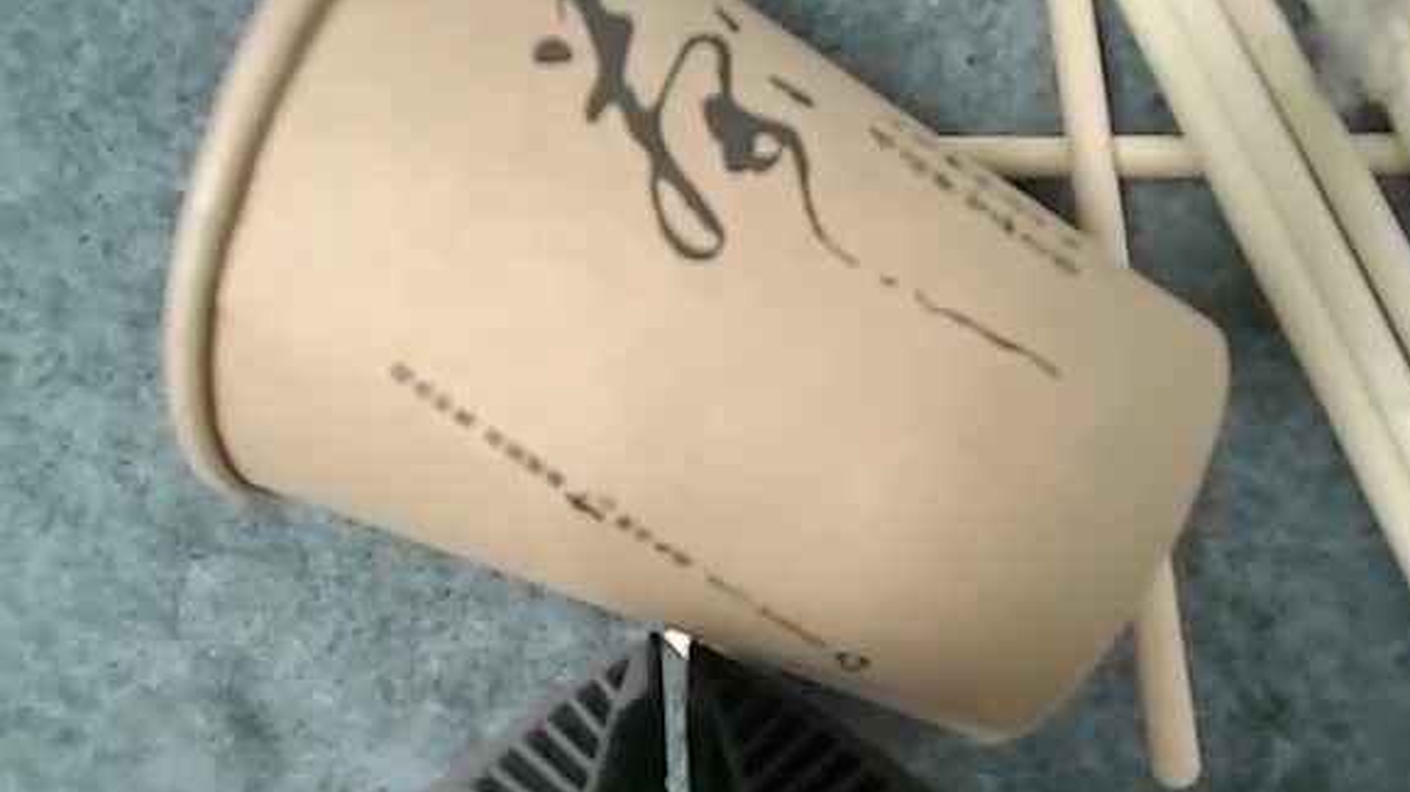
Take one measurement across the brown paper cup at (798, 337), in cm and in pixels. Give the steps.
Physical size ≈ 9.3 cm
Opposite edges: (203, 143), (1202, 469)
Size in the image = sqrt((1202 - 203)^2 + (469 - 143)^2) = 1051 px
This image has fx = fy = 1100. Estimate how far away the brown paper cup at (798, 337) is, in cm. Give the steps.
Depth = focal length * physical size / size in the image = 1100 * 9.3 / 1051 = 9.7 cm
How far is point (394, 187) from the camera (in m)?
0.092
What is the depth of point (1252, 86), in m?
0.135
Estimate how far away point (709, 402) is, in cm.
9.7
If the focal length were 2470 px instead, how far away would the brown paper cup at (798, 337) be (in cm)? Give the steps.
Depth = focal length * physical size / size in the image = 2470 * 9.3 / 1051 = 21.9 cm
